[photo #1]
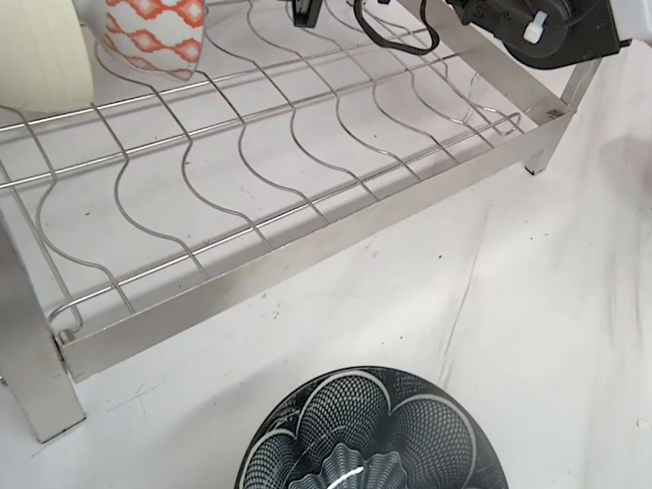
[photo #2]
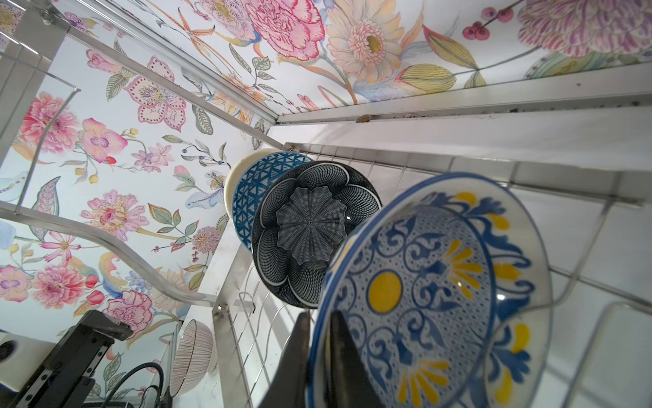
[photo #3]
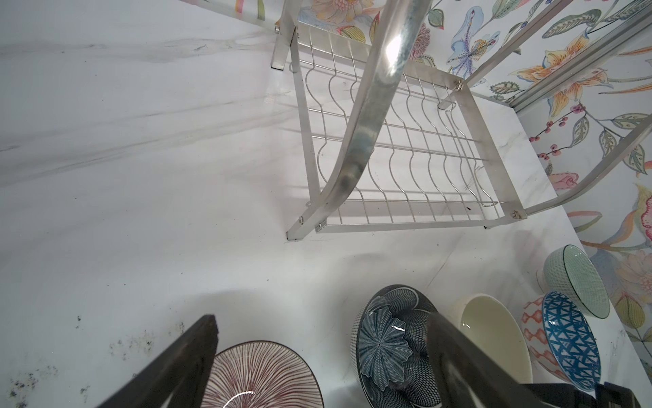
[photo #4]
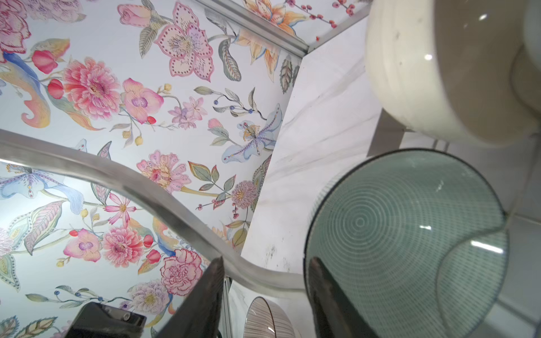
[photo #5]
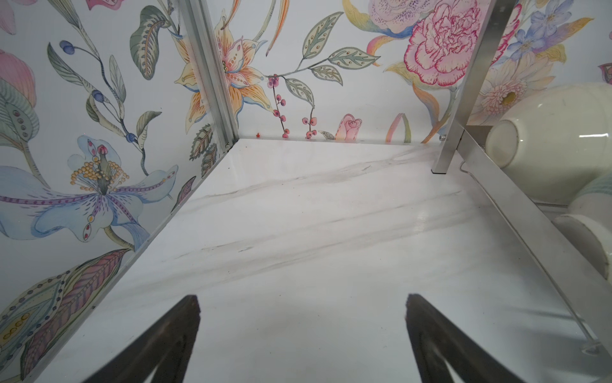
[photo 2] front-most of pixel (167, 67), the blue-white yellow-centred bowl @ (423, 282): The blue-white yellow-centred bowl @ (423, 282)
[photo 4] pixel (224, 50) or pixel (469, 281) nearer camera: Pixel (469, 281)
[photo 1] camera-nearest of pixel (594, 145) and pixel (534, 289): Pixel (534, 289)
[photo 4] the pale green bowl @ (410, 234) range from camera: 5 inches
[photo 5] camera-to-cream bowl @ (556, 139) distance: 8 inches
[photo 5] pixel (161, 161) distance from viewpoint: 14 inches
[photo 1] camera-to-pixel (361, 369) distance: 10 inches
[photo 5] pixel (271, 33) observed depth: 16 inches
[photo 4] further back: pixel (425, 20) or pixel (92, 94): Pixel (92, 94)
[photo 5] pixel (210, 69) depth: 17 inches
